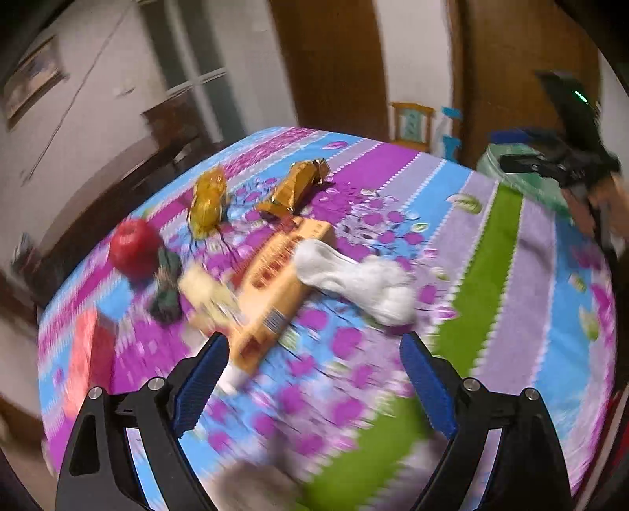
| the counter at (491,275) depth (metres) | 0.165 |
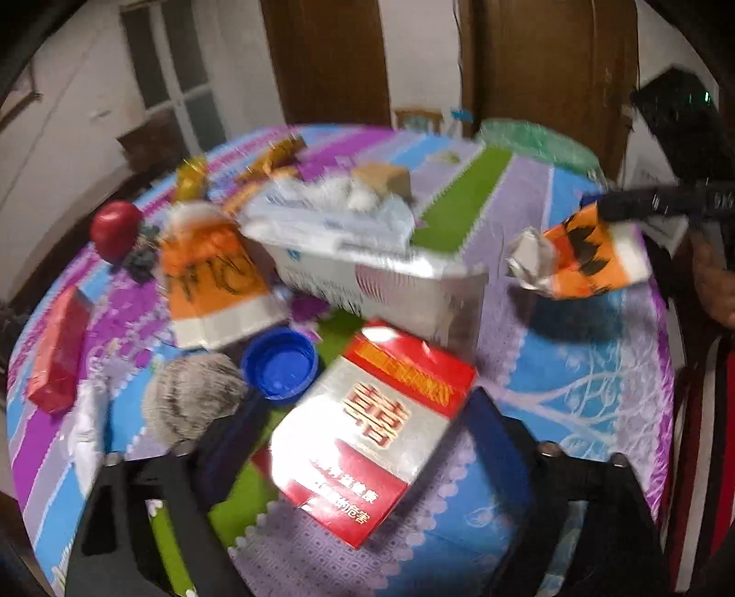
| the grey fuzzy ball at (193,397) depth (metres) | 0.093 |
